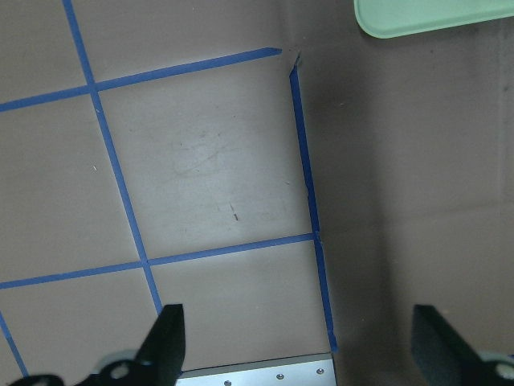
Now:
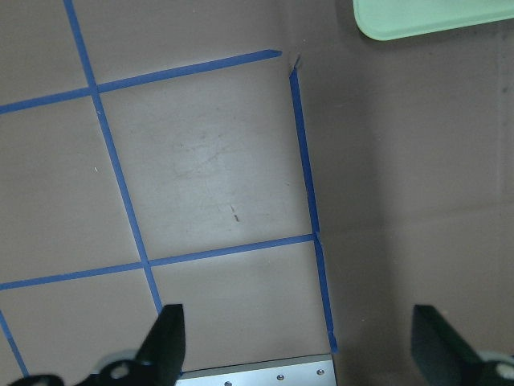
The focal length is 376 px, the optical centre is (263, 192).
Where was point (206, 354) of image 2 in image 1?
[205, 353]
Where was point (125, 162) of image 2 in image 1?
[124, 160]
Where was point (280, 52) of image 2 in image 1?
[280, 50]
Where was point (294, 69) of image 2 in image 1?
[294, 67]
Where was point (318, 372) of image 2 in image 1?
[318, 371]
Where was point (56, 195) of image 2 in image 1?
[55, 193]
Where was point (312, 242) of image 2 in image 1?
[311, 241]
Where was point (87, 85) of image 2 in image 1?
[85, 83]
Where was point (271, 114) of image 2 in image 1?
[270, 113]
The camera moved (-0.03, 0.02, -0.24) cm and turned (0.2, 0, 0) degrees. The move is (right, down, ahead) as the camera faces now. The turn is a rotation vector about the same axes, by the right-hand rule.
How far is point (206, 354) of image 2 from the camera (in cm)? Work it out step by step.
Match in image 1: (205, 353)
Lens distortion: small
Without the rotation = (205, 353) rotated by (-0.2, 0, 0) degrees = (205, 355)
Disparity in x = 205 - 206 = -1 px, too small to triangulate
Depth: about 57.4 cm
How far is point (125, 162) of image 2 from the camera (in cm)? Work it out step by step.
Match in image 1: (124, 160)
Lens distortion: small
Without the rotation = (124, 160) rotated by (-0.2, 0, 0) degrees = (124, 161)
Disparity in x = 124 - 125 = -1 px, too small to triangulate
Depth: about 47.9 cm
